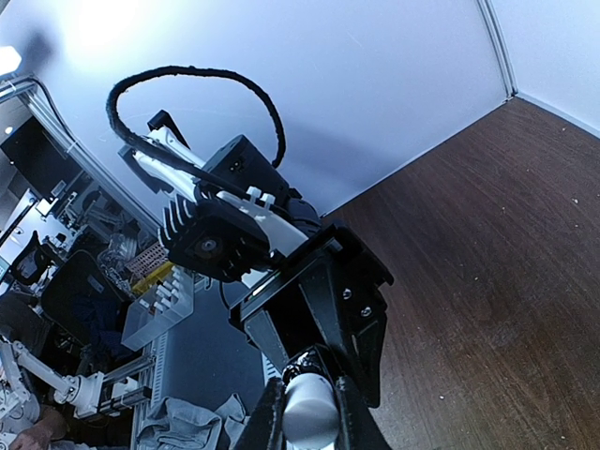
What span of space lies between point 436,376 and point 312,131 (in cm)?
55.9

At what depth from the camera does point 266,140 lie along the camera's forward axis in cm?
70.0

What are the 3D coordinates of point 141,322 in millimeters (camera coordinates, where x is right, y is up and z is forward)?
(-516, -315, 882)

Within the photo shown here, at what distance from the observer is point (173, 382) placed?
667mm

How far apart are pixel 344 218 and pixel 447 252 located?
0.918 feet

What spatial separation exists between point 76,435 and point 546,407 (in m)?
1.26

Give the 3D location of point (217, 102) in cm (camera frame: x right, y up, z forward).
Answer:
(-18.6, 25.8, 63.2)

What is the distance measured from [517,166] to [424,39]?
0.36 metres

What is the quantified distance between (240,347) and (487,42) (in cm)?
94.7

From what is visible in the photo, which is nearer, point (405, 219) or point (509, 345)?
point (509, 345)

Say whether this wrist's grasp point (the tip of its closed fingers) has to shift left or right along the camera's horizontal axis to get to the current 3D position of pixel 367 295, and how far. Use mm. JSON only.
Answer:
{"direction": "right", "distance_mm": 36}

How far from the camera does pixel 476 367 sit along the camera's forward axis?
363 millimetres

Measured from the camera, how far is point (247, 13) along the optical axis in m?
0.54

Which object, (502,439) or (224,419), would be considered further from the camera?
(224,419)

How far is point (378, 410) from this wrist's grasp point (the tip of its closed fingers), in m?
0.39

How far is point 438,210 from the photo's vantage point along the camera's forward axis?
0.59 metres

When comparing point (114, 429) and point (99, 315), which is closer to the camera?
point (114, 429)

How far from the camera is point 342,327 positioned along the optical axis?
5.81 inches

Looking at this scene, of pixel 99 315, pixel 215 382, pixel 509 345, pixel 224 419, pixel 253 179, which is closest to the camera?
pixel 253 179

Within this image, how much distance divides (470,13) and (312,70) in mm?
432

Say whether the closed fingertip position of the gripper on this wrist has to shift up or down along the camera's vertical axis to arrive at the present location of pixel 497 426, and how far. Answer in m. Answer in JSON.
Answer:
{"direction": "down", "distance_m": 0.201}

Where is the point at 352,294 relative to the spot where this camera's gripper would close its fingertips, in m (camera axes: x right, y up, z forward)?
(0.026, 0.014, 0.084)

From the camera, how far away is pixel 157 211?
76.5 centimetres

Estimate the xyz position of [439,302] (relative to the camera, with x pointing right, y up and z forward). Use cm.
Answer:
(21.4, -12.6, 46.6)

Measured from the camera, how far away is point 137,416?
64.8 cm

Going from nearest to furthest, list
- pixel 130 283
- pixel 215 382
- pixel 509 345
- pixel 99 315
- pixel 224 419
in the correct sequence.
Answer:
pixel 509 345, pixel 224 419, pixel 215 382, pixel 130 283, pixel 99 315

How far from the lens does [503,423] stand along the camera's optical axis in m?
0.29
